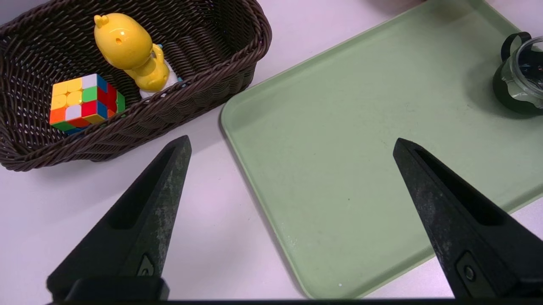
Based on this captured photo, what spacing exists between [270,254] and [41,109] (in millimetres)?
322

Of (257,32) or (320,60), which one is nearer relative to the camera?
(257,32)

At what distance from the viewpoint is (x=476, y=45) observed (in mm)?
350

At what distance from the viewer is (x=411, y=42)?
0.36m

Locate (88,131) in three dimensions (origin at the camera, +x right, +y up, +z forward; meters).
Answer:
(-0.173, 0.022, 0.257)

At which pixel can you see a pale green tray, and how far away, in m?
[361, 127], 0.330 m

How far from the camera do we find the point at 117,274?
6.2 centimetres

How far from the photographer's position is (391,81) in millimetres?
347

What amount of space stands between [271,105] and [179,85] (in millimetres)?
129

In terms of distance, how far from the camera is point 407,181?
0.368 ft

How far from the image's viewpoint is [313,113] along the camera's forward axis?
13.61 inches

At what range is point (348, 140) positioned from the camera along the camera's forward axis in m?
0.33

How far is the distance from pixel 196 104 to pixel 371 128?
0.21 meters

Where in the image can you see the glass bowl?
[522, 76]

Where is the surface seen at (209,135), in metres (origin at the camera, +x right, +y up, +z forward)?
(-0.080, 0.024, 0.357)

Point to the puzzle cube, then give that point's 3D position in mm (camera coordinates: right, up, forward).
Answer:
(85, 103), at (-209, 56, 304)

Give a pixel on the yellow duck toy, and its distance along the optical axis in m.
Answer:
(127,46), 0.268 m

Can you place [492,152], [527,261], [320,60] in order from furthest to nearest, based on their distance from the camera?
[320,60], [492,152], [527,261]

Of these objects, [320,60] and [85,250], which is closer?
[85,250]

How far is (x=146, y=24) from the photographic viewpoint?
37.1 centimetres

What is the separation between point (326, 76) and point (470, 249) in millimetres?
316
